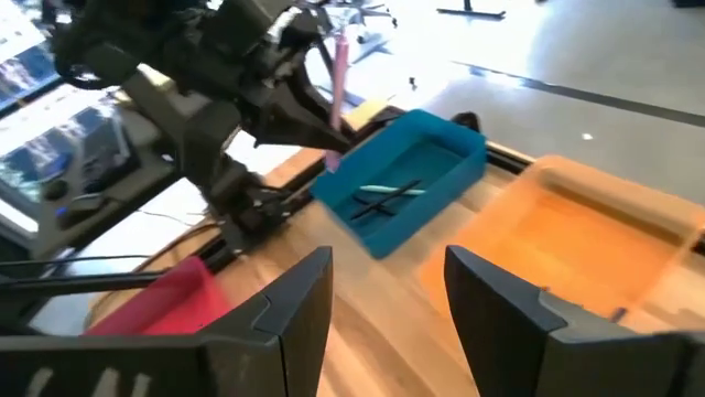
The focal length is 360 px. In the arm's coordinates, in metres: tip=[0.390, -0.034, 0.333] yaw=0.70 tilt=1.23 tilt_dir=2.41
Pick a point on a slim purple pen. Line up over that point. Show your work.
Slim purple pen: pixel (338, 104)
Spot straight below the gripper: below the image
Offset right in the image ~ -0.045 m
Offset up in the image ~ 0.200 m
Image right, in the arm's axes = (cos(yaw), sin(yaw)) = (cos(0.70), sin(0.70)) = (0.765, 0.644)
Image up, in the arm's axes = (-sin(yaw), cos(yaw)) = (-0.644, 0.765)
Move = offset right * image right + offset up * image up = -0.045 * (0.765, 0.644) + 0.200 * (-0.644, 0.765) = (-0.163, 0.124) m
Goal = tip + move = (0.390, -0.034) + (-0.163, 0.124) = (0.227, 0.090) m
Distance to move = sqrt((-0.163)**2 + 0.124**2) = 0.205 m
Lined up before the move (within 0.02 m)? 0.205 >= 0.02, so no
